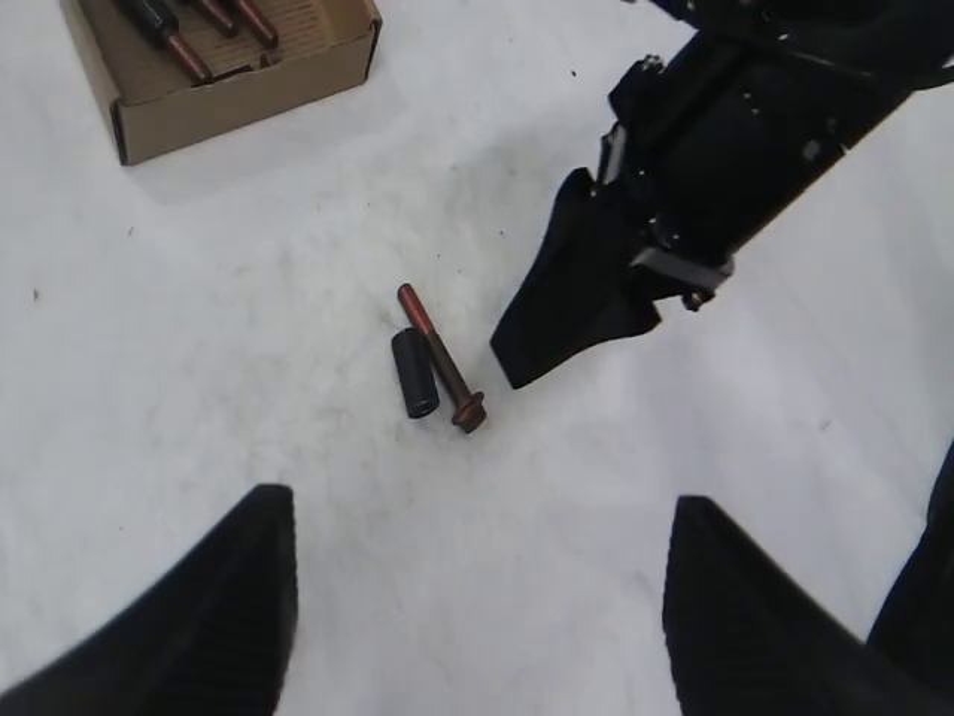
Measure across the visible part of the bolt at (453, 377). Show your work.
Actual span ≈ 7.3 cm
Opposite edges: (418, 297), (476, 428)
Span in the image = √((476 − 418)² + (428 − 297)²) = 143 px
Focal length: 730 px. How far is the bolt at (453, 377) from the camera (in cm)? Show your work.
Distance = focal length × actual span / span in the image = 730 × 7.3 / 143 = 37.3 cm
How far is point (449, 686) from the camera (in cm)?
31.4
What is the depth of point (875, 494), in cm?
41.3
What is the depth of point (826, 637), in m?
0.089
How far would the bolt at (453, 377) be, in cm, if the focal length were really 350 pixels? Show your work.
Distance = focal length × actual span / span in the image = 350 × 7.3 / 143 = 17.9 cm
